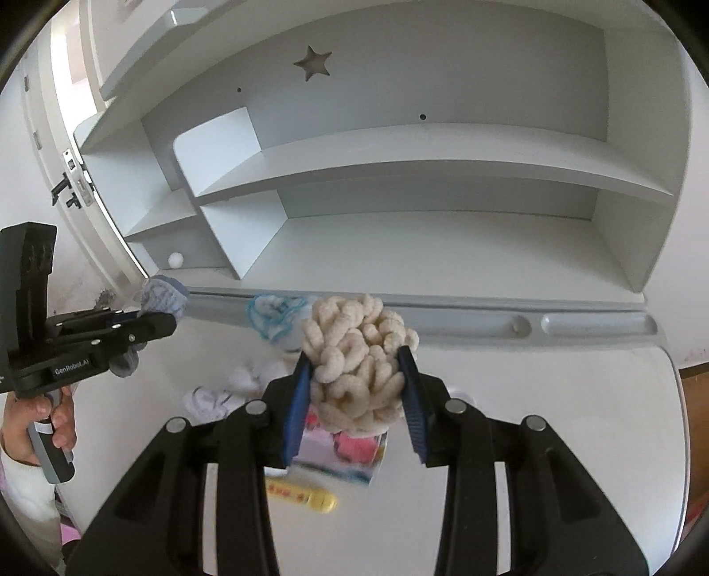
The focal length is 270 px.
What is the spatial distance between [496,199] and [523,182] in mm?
45

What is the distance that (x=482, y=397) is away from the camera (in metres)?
0.170

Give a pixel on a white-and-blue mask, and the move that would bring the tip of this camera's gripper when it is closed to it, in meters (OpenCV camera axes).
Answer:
(275, 317), offset (-0.067, -0.016, 0.093)

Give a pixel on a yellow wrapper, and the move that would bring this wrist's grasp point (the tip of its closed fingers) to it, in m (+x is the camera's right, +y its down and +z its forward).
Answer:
[306, 496], offset (-0.033, 0.101, 0.016)

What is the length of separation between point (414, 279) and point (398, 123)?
0.190 metres

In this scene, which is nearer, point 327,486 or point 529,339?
point 327,486

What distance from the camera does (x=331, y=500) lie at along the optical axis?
0.141 metres

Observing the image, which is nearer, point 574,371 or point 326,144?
point 574,371

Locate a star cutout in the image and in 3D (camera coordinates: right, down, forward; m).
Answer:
(312, 64), at (-0.050, -0.278, 0.241)

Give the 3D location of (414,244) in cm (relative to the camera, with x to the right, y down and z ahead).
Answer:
(7.1, -5.7, 30.9)

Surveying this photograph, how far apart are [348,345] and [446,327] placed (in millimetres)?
131

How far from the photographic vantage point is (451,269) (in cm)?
26.9

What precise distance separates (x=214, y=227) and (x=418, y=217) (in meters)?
0.261

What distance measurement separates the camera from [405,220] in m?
0.349

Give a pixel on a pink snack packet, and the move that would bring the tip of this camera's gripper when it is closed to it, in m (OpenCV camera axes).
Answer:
(349, 449), offset (-0.004, 0.070, 0.034)

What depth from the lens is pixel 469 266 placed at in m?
0.266

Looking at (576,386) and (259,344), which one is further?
(259,344)

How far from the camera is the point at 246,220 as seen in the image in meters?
0.336

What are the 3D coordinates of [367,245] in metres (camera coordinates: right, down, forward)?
(0.016, -0.058, 0.328)

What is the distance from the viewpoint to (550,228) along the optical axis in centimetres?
27.8

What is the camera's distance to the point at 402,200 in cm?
35.7

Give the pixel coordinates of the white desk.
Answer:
(553, 420)
